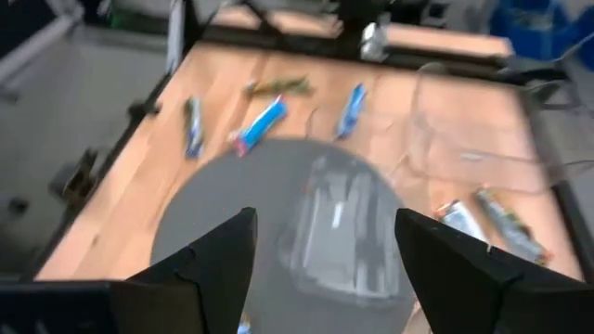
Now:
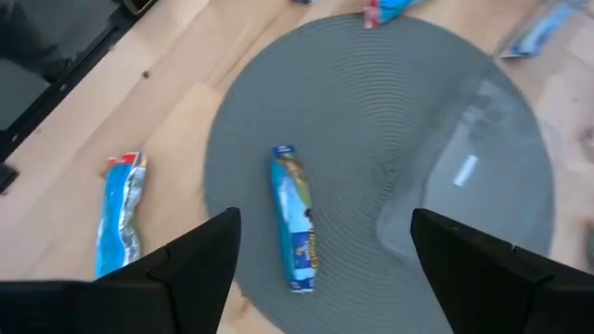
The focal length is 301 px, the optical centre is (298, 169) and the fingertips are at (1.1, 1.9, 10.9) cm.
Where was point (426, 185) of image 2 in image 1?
[309, 237]
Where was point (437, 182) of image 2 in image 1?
[318, 231]
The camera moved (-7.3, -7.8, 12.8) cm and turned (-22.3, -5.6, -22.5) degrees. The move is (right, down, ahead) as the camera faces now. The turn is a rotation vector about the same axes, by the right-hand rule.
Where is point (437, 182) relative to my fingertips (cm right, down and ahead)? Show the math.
Same point in image 1: (318, 231)
Lens distortion: small
Corrected for the turn = (318, 231) rotated by (22.3, 5.6, 22.5) degrees = (345, 124)
Disparity in x = 345 − 437 = -92 px
Pixels from centre = 345 − 298 = 47 px
Depth = (focal length × move right − pixels from centre × move ahead) ÷ disparity = (301 × (-7.3) − 47 × 12.8) ÷ (-92) = (-2197.3 − 601.6) ÷ (-92) = -2798.9 ÷ (-92) = 30.4 cm
Right of the camera ≈ 14.2 cm
Down from the camera ≈ 1.3 cm
Offset = (right, down, depth) − fingertips = (14.2, 1.3, 30.4) − (1.1, 1.9, 10.9) = (13.1, -0.6, 19.5) cm
Would the fingertips close on that exact spot? no
